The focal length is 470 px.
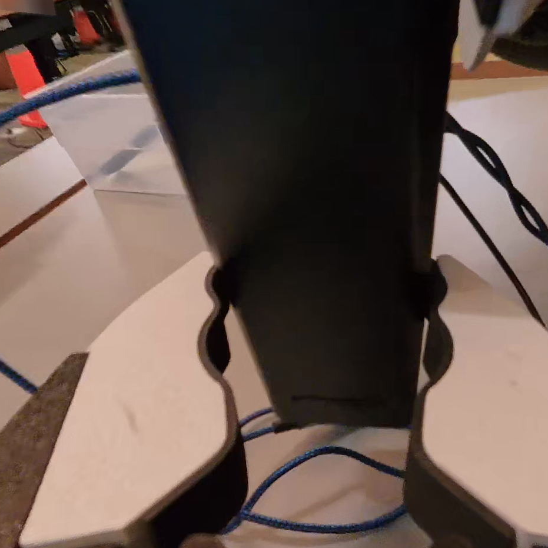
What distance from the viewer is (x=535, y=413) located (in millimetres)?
72

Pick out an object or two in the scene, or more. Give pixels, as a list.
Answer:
- clear plastic box (114, 147)

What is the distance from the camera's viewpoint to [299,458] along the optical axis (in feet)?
0.715

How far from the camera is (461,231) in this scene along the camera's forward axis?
34.7 centimetres

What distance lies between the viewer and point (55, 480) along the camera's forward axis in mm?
70

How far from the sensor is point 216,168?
0.298 ft

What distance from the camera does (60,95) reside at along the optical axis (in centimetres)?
17.2

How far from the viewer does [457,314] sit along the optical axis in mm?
96

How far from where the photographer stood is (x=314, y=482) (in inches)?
8.55

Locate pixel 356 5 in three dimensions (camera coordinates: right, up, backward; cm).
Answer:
(1.2, 3.6, -6.6)
